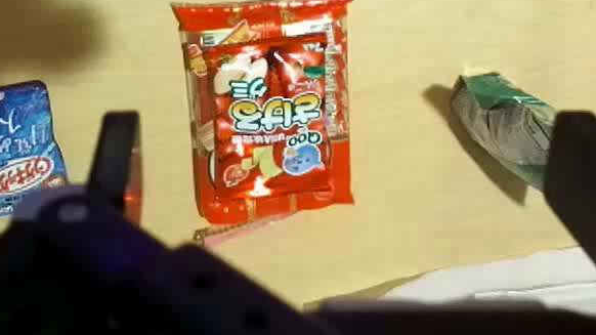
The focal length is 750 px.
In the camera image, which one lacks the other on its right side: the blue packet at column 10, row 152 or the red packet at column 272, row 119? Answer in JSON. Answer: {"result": "the red packet"}
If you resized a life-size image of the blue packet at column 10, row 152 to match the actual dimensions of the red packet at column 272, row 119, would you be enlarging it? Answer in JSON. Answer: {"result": "yes"}
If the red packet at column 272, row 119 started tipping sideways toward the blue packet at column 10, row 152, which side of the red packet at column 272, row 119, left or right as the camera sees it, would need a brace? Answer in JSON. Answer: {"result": "left"}
